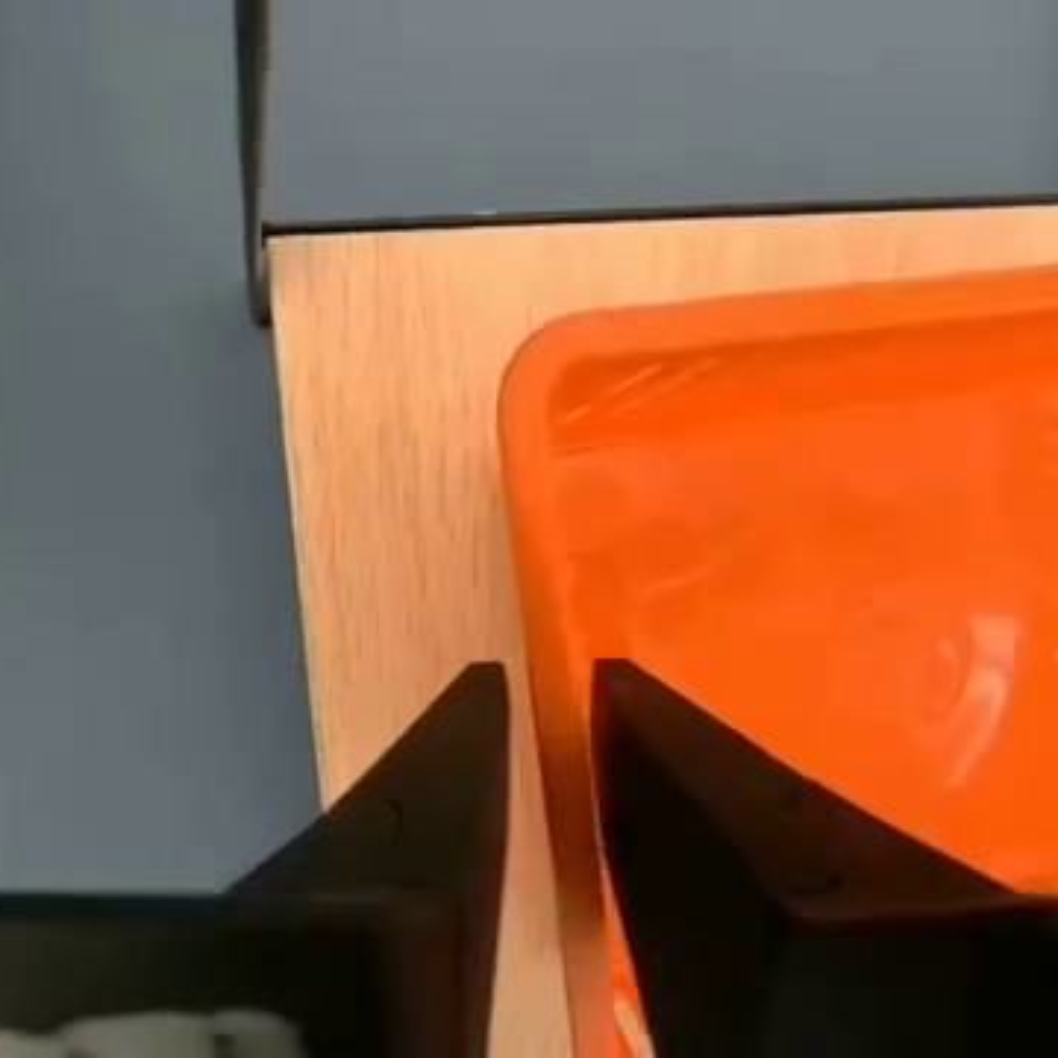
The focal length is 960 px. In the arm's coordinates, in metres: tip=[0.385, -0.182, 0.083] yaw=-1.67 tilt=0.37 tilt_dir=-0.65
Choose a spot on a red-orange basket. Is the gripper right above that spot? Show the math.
Red-orange basket: pixel (921, 559)
Going straight down, the gripper lands at: (544, 694)
Gap right in the image ≈ 0.080 m
Gap up in the image ≈ 0.012 m
Image right, in the arm's axes = (cos(yaw), sin(yaw)) = (cos(-1.67), sin(-1.67)) = (-0.099, -0.995)
Image up, in the arm's axes = (-sin(yaw), cos(yaw)) = (0.995, -0.099)
Move = gap right · image right + gap up · image up = 0.080 · (-0.099, -0.995) + 0.012 · (0.995, -0.099) = (0.004, -0.081) m
Target = tip + move = (0.385, -0.182) + (0.004, -0.081) = (0.389, -0.263) m
Length of the move = √(0.004² + (-0.081)²) = 0.081 m
Lined up (within 0.02 m)? 0.081 ≥ 0.02, so no
